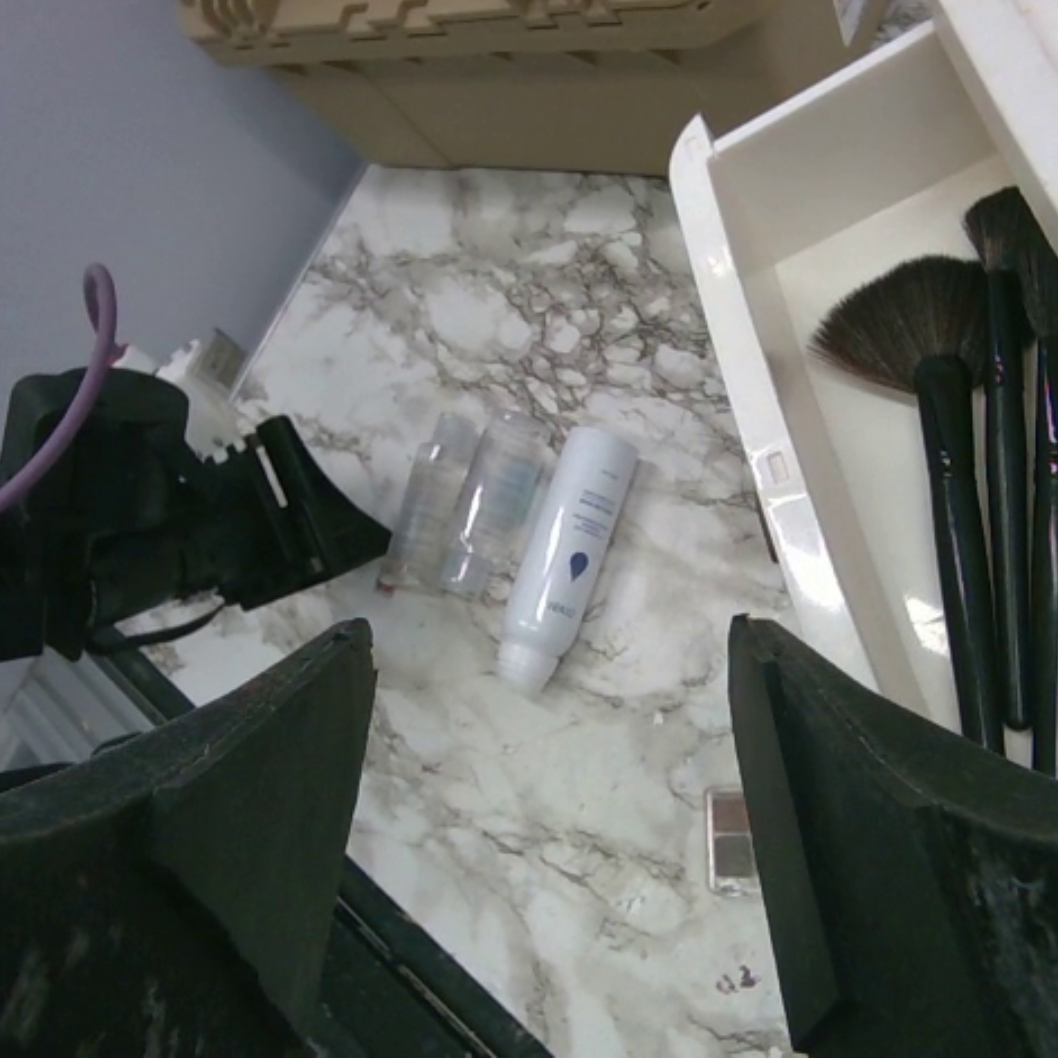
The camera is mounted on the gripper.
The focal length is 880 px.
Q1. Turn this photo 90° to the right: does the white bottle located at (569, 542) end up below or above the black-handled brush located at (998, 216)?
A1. above

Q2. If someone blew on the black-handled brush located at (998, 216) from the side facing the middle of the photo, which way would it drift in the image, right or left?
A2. right

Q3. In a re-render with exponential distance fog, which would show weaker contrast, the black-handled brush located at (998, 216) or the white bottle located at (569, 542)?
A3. the white bottle

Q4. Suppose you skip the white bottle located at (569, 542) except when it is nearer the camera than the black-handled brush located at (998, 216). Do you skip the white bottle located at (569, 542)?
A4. yes

